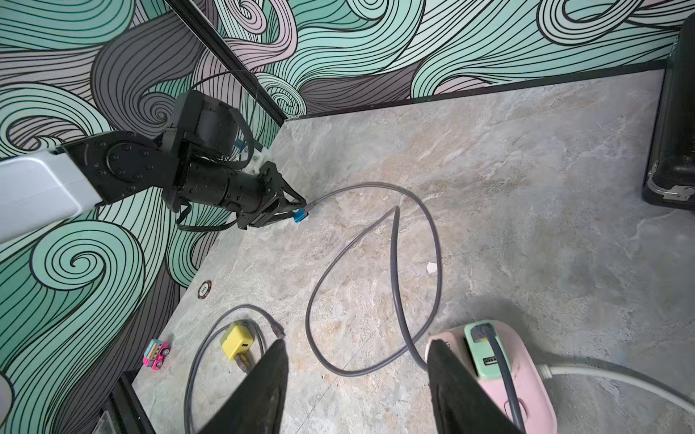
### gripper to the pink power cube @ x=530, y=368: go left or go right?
right

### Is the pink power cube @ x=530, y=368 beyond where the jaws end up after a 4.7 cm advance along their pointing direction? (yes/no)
yes

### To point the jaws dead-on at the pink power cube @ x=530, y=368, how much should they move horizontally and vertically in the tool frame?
15.8 cm right, 12.7 cm down

